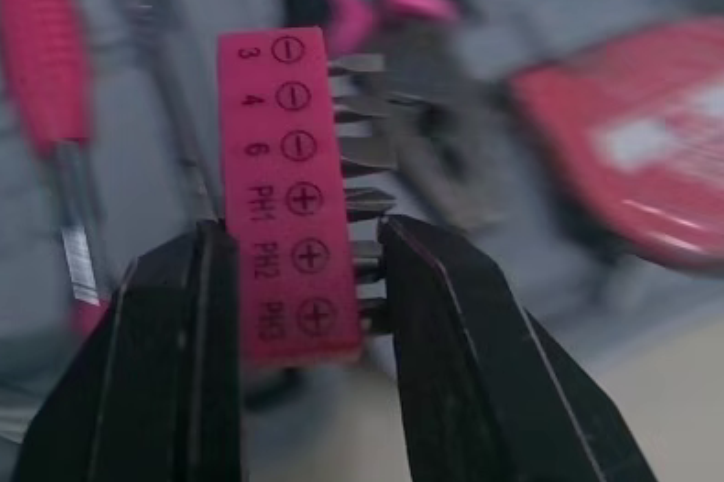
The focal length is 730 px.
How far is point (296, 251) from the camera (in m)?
0.10
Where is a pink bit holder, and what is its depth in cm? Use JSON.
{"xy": [283, 187], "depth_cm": 9.9}
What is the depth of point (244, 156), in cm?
10.1
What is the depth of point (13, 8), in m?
0.19
